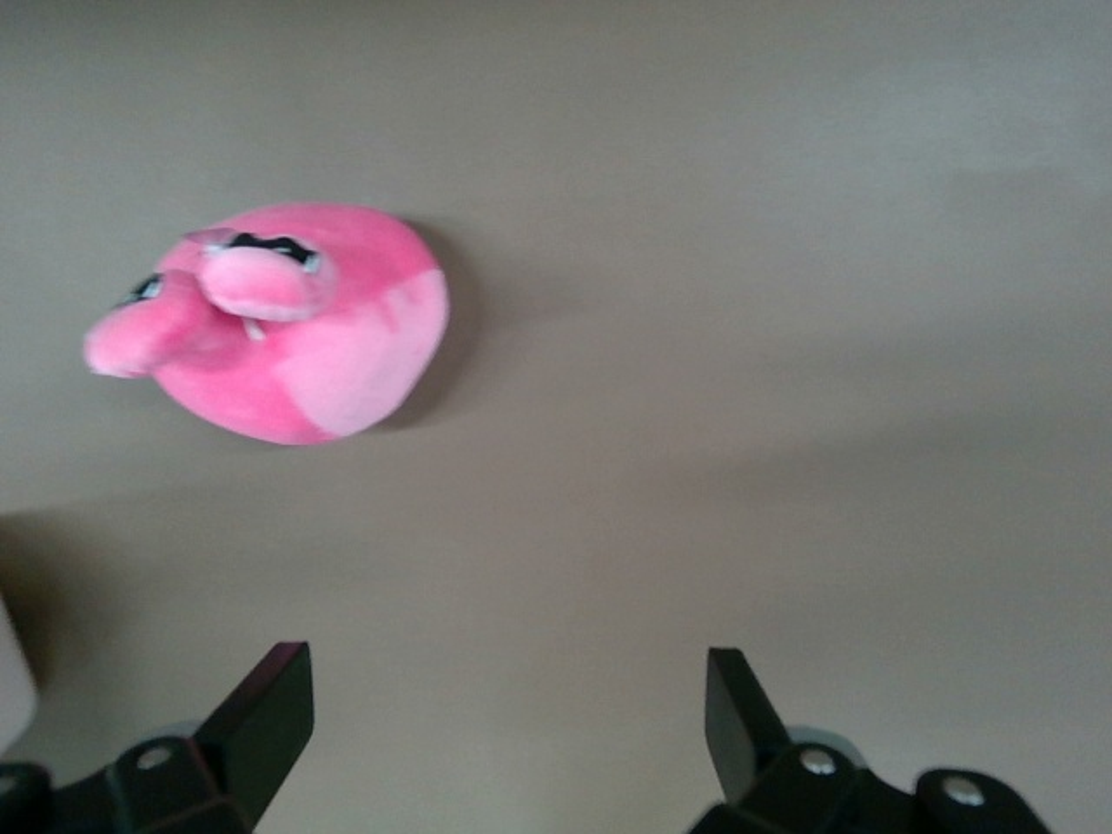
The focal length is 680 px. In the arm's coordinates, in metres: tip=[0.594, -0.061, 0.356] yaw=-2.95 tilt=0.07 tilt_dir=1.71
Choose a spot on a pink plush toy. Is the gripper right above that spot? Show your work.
Pink plush toy: at (291, 320)
Spot straight below the gripper: (543, 411)
Offset right in the image ≈ -0.113 m
Offset up in the image ≈ 0.078 m
Image right, in the arm's axes = (cos(yaw), sin(yaw)) = (cos(-2.95), sin(-2.95)) = (-0.982, -0.190)
Image up, in the arm's axes = (-sin(yaw), cos(yaw)) = (0.190, -0.982)
Move = offset right × image right + offset up × image up = -0.113 × (-0.982, -0.190) + 0.078 × (0.190, -0.982) = (0.126, -0.055) m
Goal = tip + move = (0.594, -0.061) + (0.126, -0.055) = (0.720, -0.116) m
Distance to move = √(0.126² + (-0.055)²) = 0.137 m
Lined up (within 0.02 m)? 0.137 ≥ 0.02, so no
